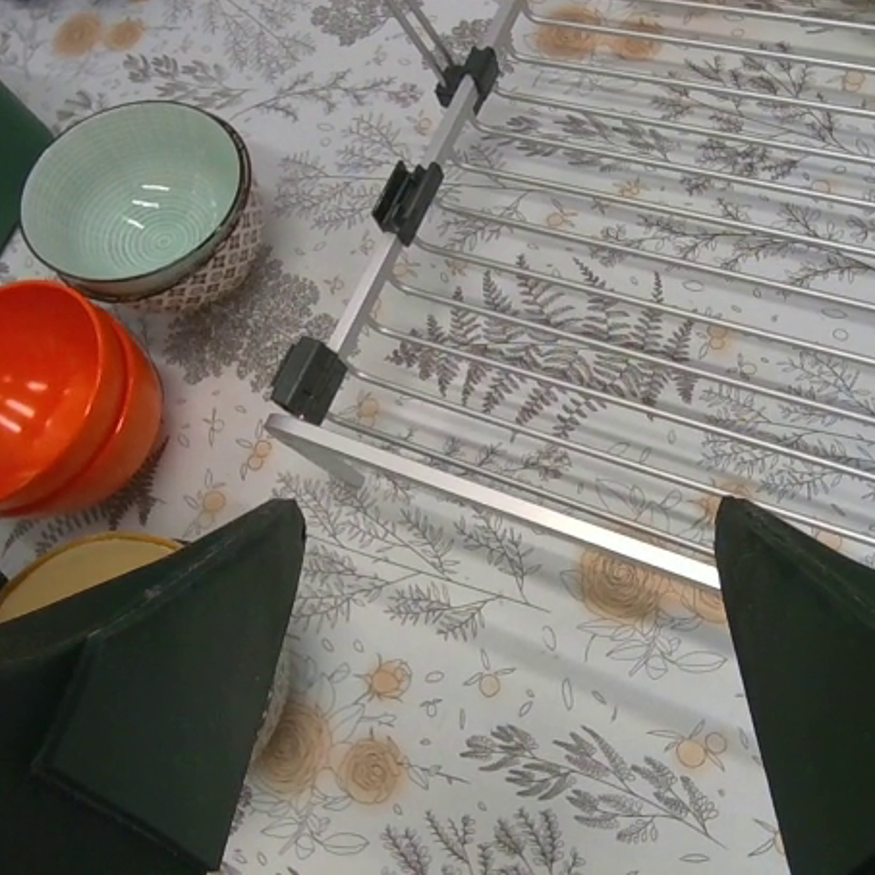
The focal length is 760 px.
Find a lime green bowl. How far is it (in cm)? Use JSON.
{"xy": [138, 190], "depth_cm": 40.0}
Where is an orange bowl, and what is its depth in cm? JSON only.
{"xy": [14, 391], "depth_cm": 37.6}
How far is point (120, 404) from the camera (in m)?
0.348
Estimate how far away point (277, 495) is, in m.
0.385
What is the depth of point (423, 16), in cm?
45.5
